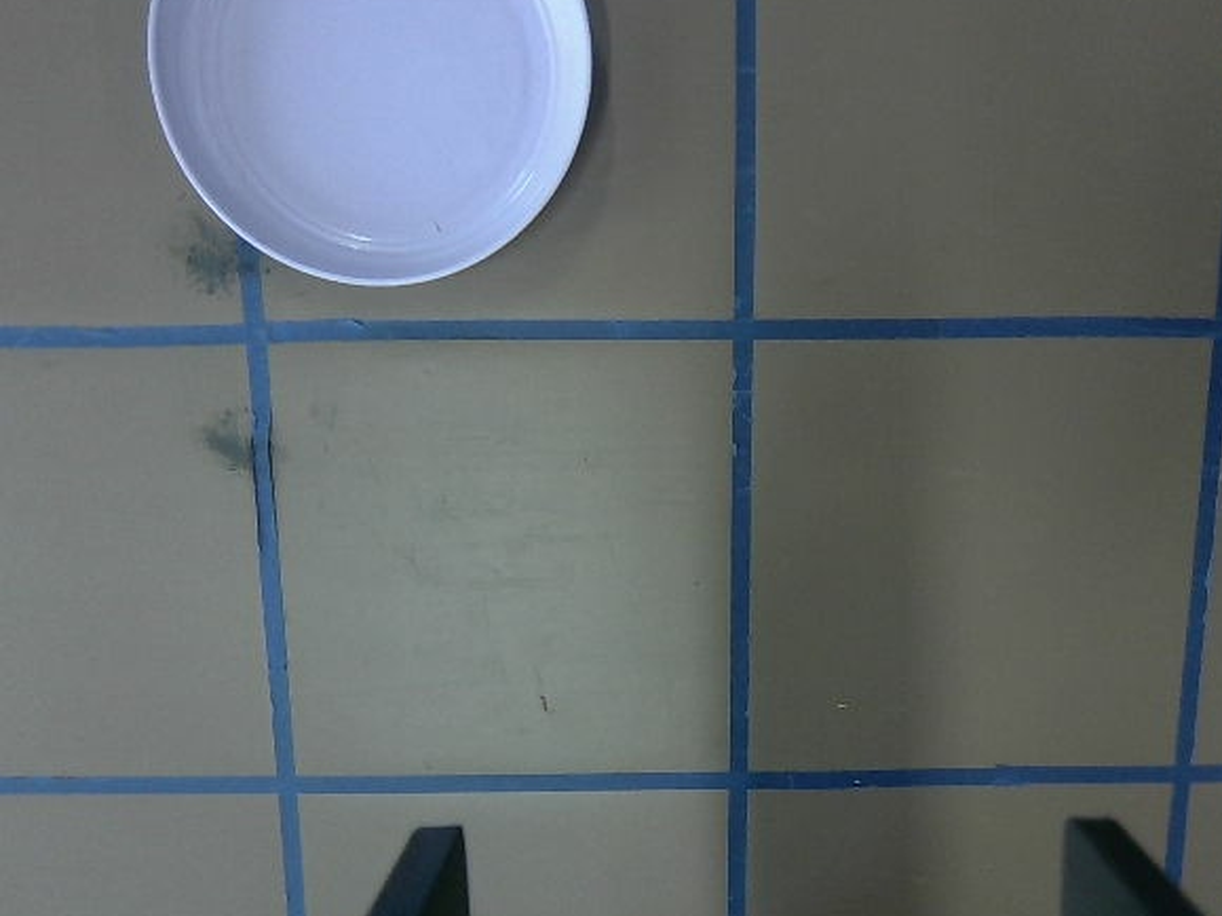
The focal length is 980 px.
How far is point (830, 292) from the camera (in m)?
0.48
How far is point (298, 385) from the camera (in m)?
0.49
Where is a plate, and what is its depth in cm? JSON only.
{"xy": [376, 131], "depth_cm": 46.4}
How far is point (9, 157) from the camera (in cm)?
46.7
